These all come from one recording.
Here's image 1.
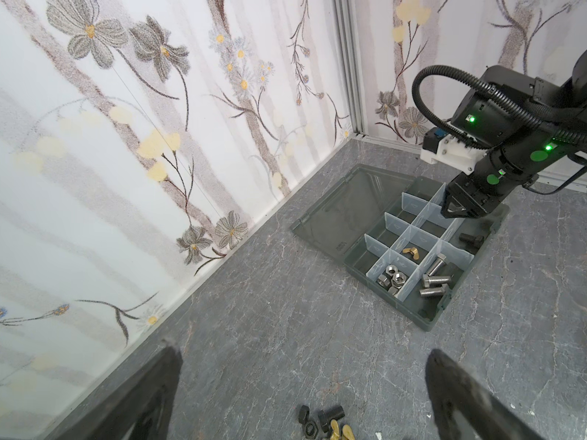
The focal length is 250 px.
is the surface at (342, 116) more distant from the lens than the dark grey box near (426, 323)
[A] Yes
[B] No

A

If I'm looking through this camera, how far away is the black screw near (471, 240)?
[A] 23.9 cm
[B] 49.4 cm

B

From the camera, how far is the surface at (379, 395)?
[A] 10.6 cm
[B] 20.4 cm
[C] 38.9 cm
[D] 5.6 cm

C

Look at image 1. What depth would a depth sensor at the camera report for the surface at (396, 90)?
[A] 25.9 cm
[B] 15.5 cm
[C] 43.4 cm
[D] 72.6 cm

D

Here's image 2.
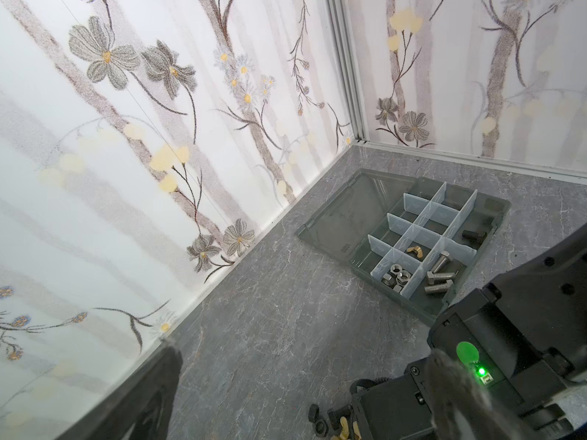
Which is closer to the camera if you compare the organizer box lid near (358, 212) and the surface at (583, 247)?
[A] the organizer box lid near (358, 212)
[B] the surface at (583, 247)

B

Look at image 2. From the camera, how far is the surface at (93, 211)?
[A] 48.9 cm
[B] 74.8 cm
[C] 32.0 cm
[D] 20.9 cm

A

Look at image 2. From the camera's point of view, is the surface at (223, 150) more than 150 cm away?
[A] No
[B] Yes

A

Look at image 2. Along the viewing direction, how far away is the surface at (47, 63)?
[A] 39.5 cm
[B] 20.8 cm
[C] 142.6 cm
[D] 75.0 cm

A

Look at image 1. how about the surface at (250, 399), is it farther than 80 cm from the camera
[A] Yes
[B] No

B

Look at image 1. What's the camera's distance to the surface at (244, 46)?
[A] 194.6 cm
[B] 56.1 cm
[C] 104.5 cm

B

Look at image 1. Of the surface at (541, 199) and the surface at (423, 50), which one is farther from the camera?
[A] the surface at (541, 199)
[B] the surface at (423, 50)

B

